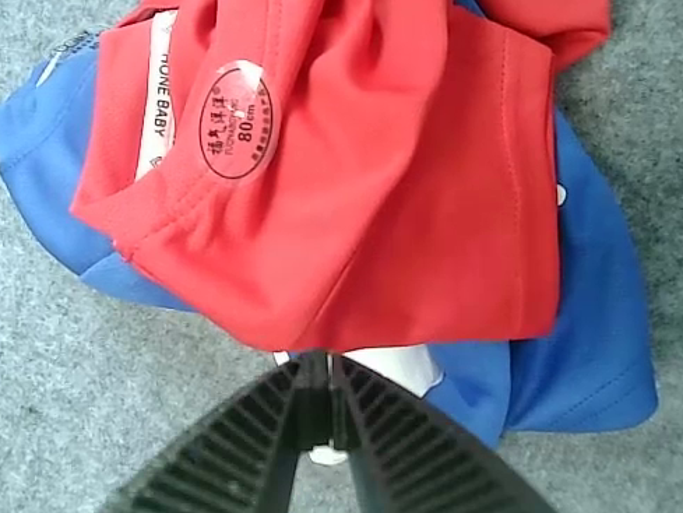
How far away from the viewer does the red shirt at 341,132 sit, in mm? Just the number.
187

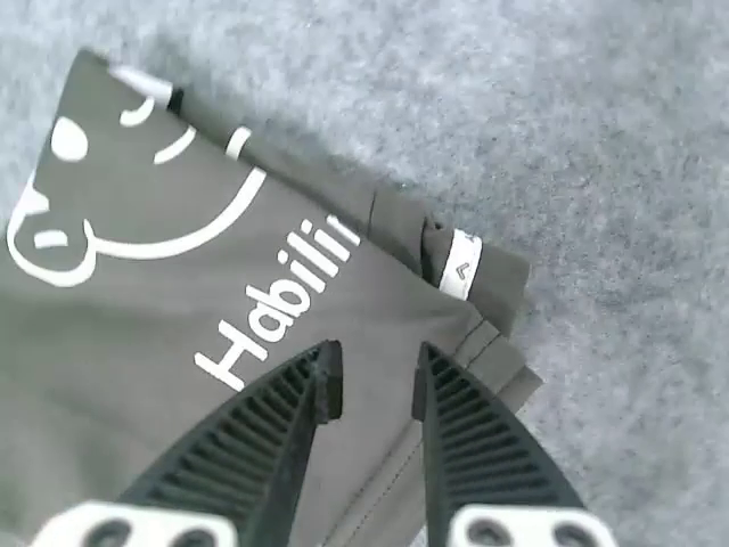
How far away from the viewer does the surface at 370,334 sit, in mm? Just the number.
164

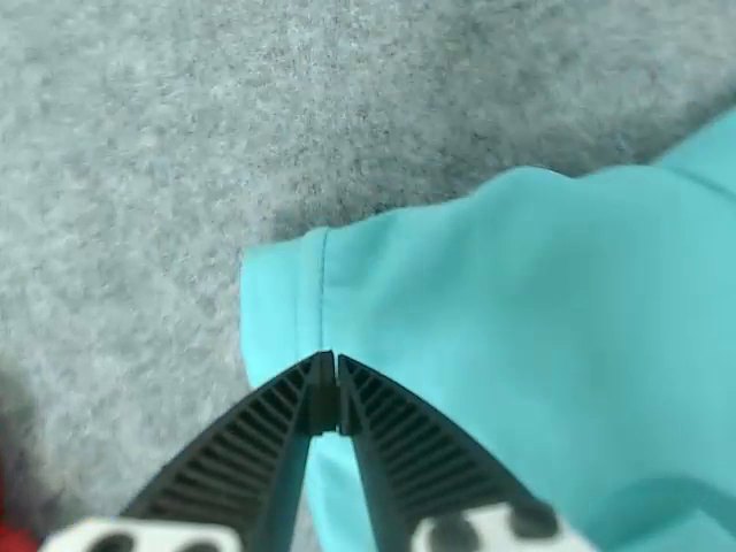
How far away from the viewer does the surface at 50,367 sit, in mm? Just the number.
198

